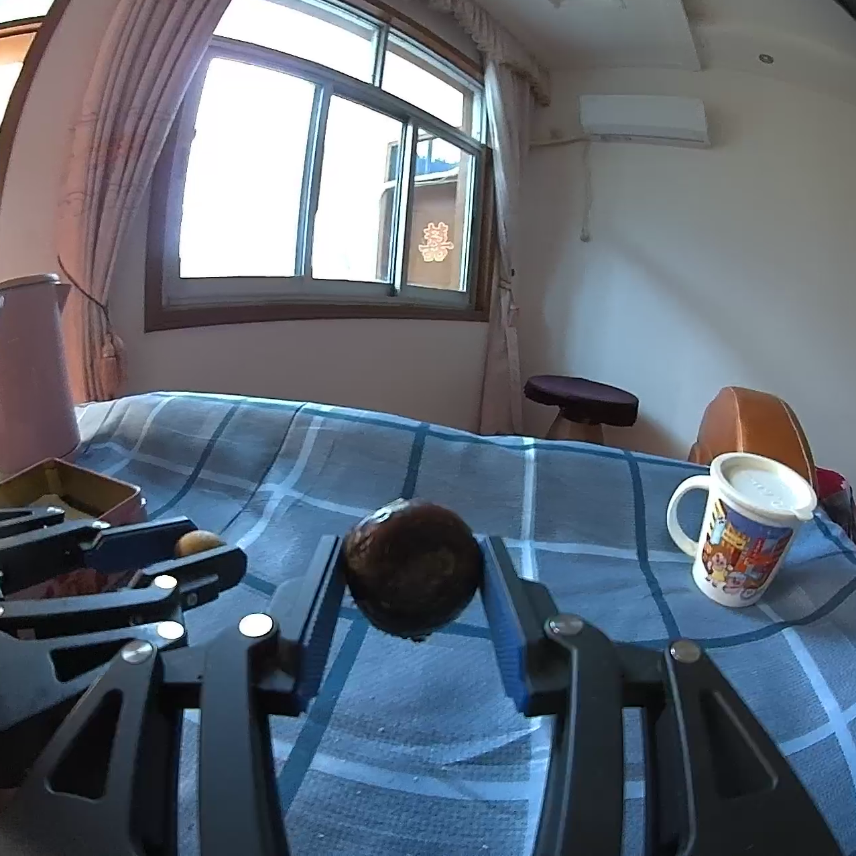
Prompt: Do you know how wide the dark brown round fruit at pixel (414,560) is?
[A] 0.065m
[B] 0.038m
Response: [B]

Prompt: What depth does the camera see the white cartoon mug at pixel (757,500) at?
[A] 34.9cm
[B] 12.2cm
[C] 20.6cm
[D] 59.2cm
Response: [C]

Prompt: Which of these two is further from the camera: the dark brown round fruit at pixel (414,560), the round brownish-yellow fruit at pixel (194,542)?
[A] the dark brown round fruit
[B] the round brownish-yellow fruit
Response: [B]

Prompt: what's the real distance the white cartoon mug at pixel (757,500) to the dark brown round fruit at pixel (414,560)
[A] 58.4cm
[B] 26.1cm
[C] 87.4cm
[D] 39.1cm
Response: [B]

